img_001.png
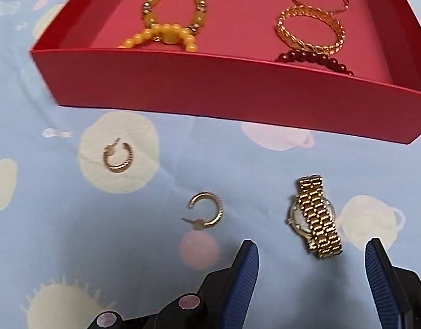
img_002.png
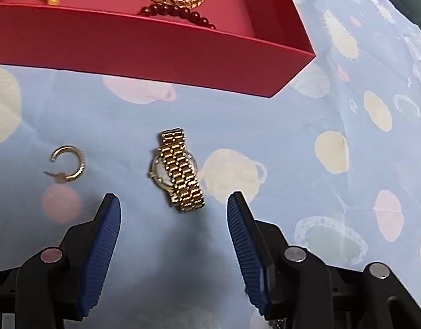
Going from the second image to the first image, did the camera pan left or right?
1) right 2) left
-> 2
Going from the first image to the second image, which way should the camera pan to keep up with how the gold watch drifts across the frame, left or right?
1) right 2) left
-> 2
